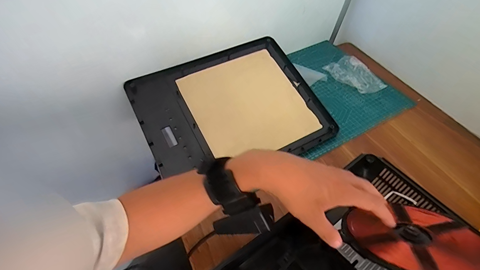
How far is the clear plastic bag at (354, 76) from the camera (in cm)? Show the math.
Endpoints: (322, 67), (387, 86)
True span: about 15.8 cm
Span in the image = sqrt((387 - 322)^2 + (86 - 67)^2) = 68 px
Focal length: about 260 px
Depth = focal length * true span / span in the image = 260 * 15.8 / 68 = 60.4 cm
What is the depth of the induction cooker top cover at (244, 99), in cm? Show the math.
Endpoints: (146, 142), (311, 89)
True span: about 35.2 cm
Span in the image = sqrt((311 - 146)^2 + (142 - 89)^2) = 173 px
Depth = focal length * true span / span in the image = 260 * 35.2 / 173 = 52.9 cm
